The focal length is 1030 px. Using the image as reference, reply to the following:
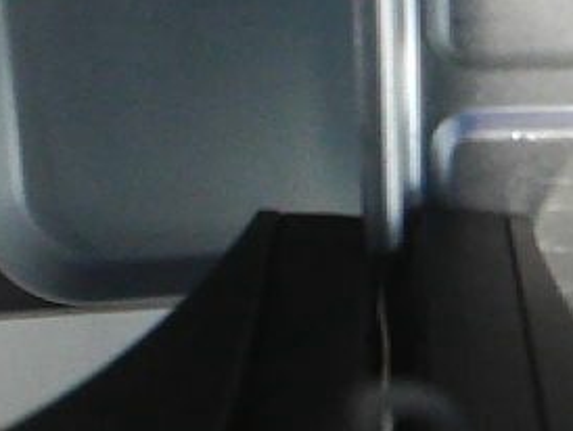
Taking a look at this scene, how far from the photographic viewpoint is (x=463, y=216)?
0.115m

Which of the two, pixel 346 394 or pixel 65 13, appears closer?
pixel 346 394

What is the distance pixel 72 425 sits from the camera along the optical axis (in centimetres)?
7.5

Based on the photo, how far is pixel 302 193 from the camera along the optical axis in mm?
272

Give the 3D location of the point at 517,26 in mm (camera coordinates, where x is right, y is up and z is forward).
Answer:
(29, 23, 125)

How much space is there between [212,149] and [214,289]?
18.0 centimetres

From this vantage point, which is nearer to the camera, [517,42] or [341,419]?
[341,419]

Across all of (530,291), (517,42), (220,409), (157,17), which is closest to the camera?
(220,409)

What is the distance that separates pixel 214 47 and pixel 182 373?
19.3 centimetres

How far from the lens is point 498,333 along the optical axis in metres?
0.090

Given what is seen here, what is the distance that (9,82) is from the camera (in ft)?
0.893

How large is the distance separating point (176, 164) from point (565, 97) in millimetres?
162

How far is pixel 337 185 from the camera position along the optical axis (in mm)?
269

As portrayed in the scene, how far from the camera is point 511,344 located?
88mm

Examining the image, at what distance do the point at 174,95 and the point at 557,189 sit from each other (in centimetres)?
15.7

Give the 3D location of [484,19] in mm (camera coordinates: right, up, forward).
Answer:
(24, 24, 125)

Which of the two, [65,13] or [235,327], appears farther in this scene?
[65,13]

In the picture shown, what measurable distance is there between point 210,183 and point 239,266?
0.177 metres

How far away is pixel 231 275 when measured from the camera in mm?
99

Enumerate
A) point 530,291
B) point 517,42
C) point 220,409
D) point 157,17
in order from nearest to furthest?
point 220,409, point 530,291, point 517,42, point 157,17

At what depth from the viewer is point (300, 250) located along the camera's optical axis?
0.105 meters

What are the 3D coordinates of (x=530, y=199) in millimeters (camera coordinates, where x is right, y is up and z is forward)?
(31, 2, 131)
